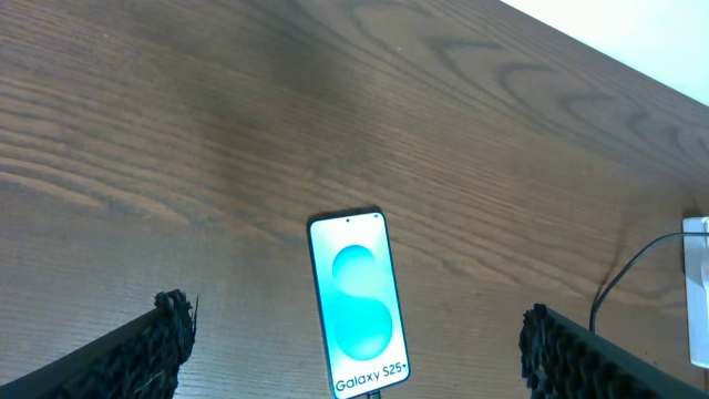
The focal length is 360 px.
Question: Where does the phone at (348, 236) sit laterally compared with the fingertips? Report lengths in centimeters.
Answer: Left: 0.8 cm

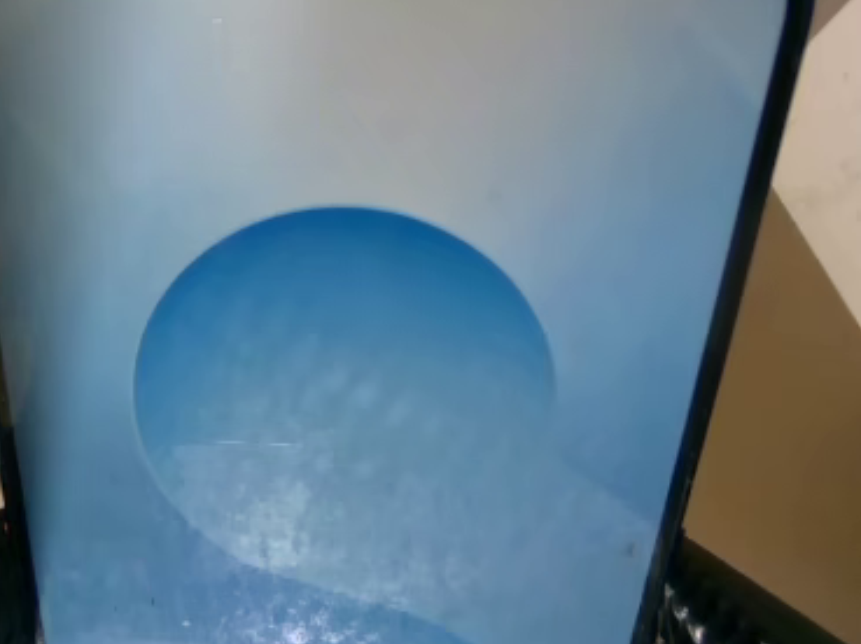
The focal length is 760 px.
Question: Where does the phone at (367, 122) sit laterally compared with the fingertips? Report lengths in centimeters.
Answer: Right: 0.4 cm

